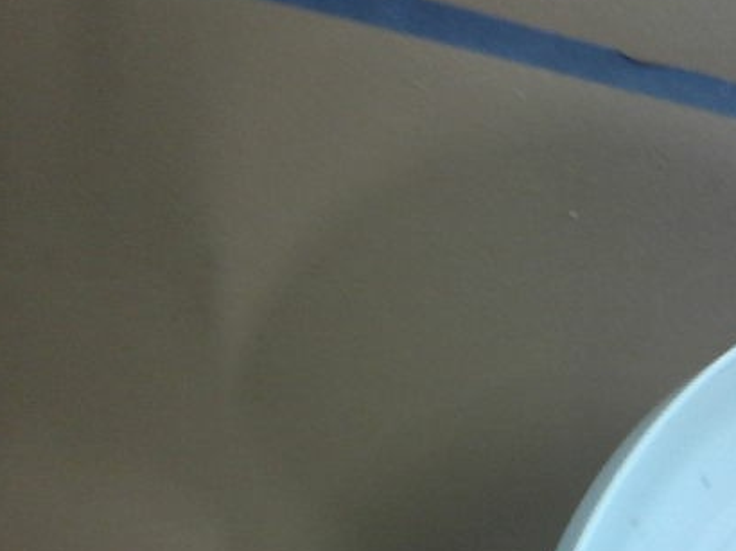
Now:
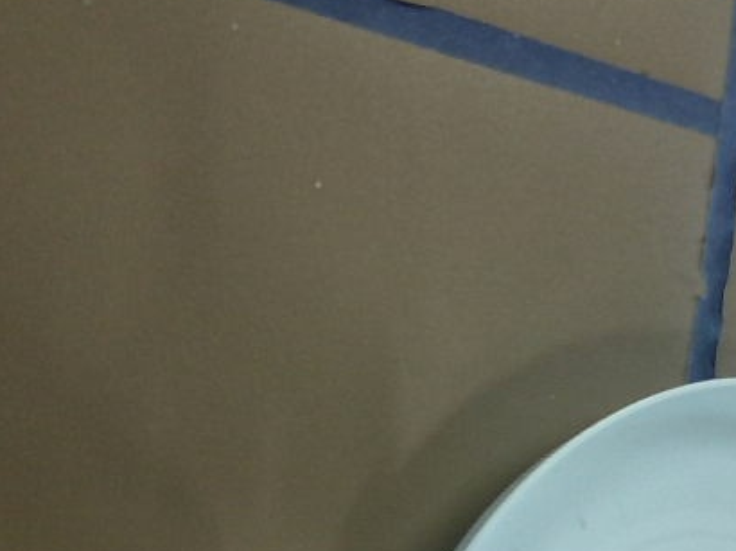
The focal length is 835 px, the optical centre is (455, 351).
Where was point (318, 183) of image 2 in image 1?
[577, 213]
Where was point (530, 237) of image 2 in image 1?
[729, 246]
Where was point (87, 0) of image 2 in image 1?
[422, 83]
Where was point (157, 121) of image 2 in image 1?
[467, 172]
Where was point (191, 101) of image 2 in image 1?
[491, 156]
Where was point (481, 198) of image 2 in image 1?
[695, 217]
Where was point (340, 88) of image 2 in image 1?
[595, 137]
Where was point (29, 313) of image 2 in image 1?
[382, 320]
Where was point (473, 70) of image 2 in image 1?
[693, 114]
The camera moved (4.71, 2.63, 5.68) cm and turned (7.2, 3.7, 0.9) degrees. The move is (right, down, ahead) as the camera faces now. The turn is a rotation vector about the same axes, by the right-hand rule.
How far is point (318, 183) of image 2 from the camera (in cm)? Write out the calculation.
Same point in image 1: (577, 213)
Lens distortion: small
With the camera's turn undone = (577, 213) rotated by (-7.2, -3.7, -0.9) degrees = (520, 318)
Disparity in x = 520 - 318 = 202 px
Pixels from centre = 520 - 455 = 65 px
Depth = (focal length * move right - pixels from centre * move ahead) / disparity = (835 * 4.71 - 65 * 5.68) / 202 = (3932.85 - 369.2) / 202 = 3563.65 / 202 = 17.6 cm
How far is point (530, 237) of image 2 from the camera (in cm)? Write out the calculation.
Same point in image 1: (729, 246)
Lens distortion: small
With the camera's turn undone = (729, 246) rotated by (-7.2, -3.7, -0.9) degrees = (668, 349)
Disparity in x = 668 - 530 = 138 px
Pixels from centre = 668 - 455 = 213 px
Depth = (focal length * move right - pixels from centre * move ahead) / disparity = (835 * 4.71 - 213 * 5.68) / 138 = (3932.85 - 1209.84) / 138 = 2723.01 / 138 = 19.7 cm
